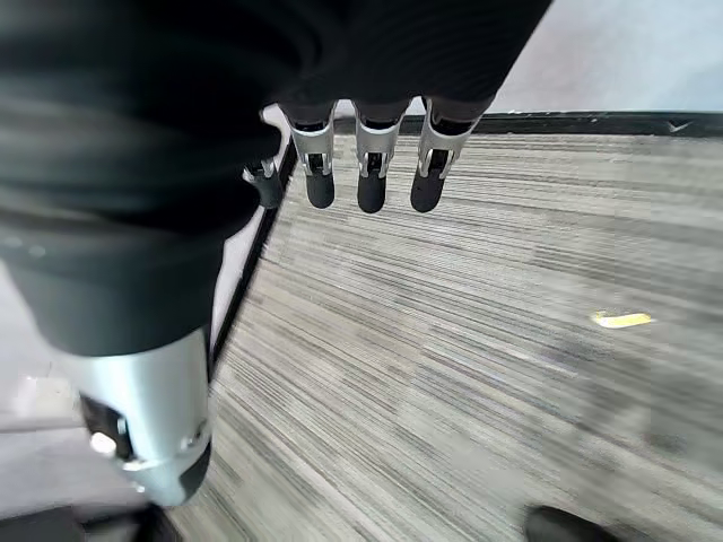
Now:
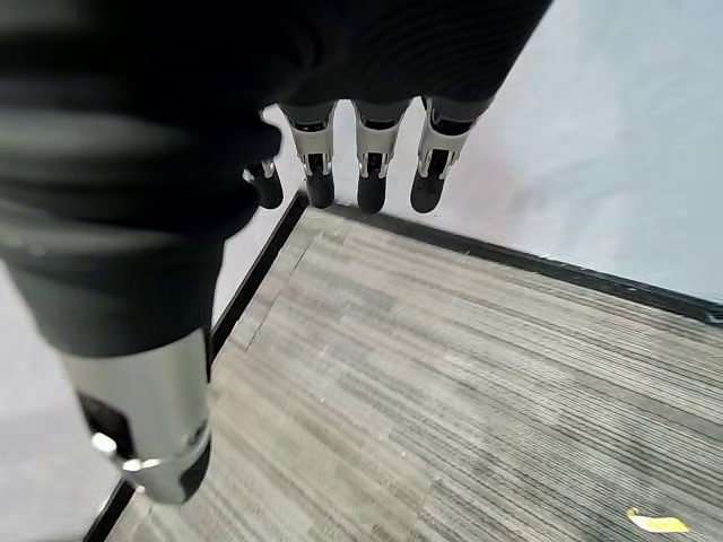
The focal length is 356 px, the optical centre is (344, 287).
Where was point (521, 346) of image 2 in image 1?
[500, 201]
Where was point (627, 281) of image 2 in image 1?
[588, 113]
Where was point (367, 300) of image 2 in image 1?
hidden
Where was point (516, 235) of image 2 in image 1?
hidden
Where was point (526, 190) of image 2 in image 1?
hidden
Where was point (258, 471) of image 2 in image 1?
[299, 348]
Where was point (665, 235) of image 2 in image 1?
[597, 50]
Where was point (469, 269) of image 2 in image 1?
hidden
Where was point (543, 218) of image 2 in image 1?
hidden
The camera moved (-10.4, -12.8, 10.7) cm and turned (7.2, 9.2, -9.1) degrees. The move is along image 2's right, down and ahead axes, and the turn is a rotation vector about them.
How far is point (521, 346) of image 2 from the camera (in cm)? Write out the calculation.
In image 1: (500, 201)
Lens distortion: small
Corrected for the turn = (500, 201) rotated by (-7.2, -9.2, 9.1) degrees = (441, 270)
Disparity in x = 441 - 521 = -80 px
Pixels from centre = 441 - 344 = 97 px
Depth = (focal length * move right - pixels from centre * move ahead) / disparity = (356 * (-10.4) - 97 * 10.7) / (-80) = (-3702.4 - 1037.9) / (-80) = -4740.3 / (-80) = 59.3 cm
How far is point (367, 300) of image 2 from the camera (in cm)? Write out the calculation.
In image 1: hidden, so can't triangulate
Depth ~ 72.5 cm
